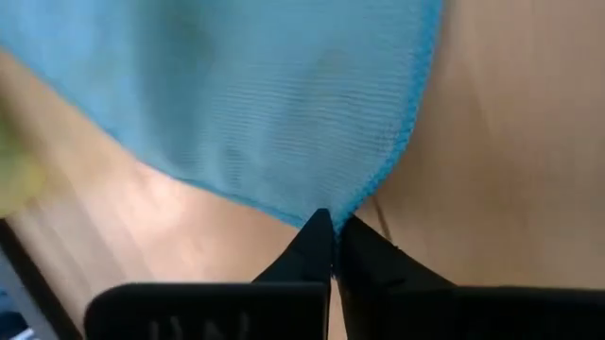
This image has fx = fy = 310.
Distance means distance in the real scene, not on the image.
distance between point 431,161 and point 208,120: 0.09 m
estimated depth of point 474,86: 0.08 m
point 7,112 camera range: 0.26 m
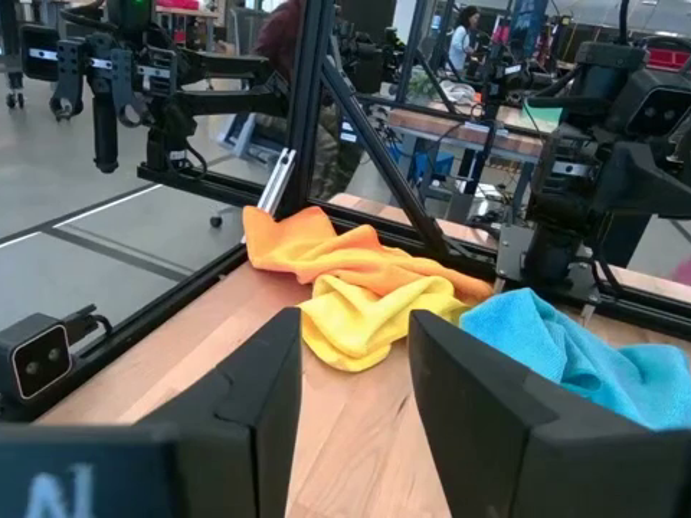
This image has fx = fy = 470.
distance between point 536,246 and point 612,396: 0.24 m
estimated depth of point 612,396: 0.39 m
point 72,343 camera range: 0.34 m
